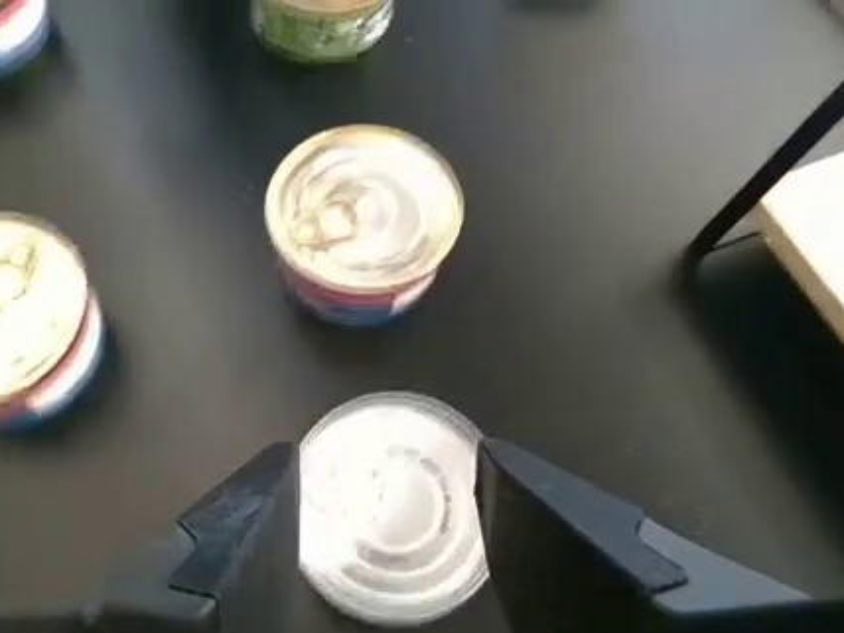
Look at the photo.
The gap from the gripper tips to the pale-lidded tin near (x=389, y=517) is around 14 centimetres.
